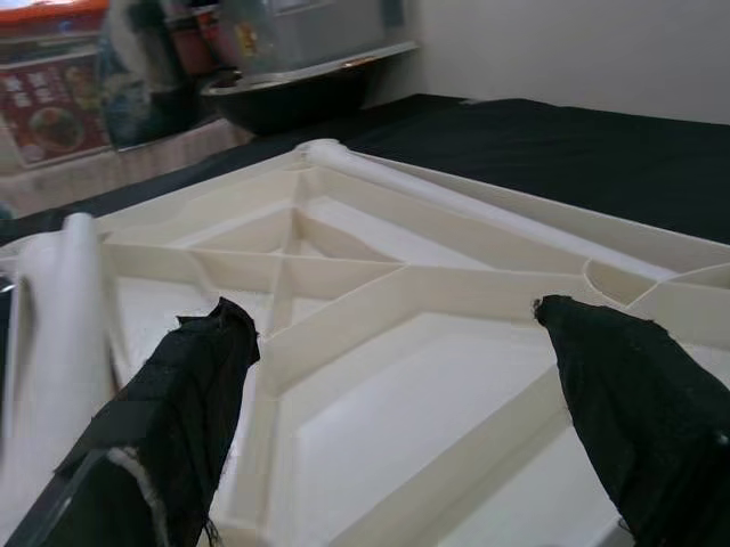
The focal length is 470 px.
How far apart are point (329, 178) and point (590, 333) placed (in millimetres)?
403

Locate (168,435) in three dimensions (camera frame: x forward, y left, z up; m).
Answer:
(0.064, 0.028, -0.023)

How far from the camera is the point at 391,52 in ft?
2.71

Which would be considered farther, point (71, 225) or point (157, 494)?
point (71, 225)

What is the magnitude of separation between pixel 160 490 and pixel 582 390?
0.240ft

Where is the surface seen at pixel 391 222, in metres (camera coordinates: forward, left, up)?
(0.390, -0.020, 0.043)

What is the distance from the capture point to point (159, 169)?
1.04m

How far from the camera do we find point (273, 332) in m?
0.26

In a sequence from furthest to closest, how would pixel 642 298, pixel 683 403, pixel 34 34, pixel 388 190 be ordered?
pixel 34 34, pixel 388 190, pixel 642 298, pixel 683 403

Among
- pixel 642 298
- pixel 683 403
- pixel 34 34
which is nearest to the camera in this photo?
pixel 683 403

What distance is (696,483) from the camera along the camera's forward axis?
60 millimetres

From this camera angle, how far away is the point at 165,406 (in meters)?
0.07

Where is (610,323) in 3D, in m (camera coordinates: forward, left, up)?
(0.078, -0.041, -0.008)

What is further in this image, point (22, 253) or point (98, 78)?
point (98, 78)

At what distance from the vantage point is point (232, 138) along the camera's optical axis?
1088mm

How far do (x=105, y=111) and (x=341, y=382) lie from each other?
100.9 cm

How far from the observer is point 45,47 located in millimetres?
914

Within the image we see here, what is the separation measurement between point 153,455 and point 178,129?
1.14 m

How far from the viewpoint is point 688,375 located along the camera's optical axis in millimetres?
65

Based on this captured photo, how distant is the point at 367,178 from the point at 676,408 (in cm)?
37.4

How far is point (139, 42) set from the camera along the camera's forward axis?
38.91 inches

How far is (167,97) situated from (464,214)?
955 millimetres

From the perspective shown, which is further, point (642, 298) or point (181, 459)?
point (642, 298)
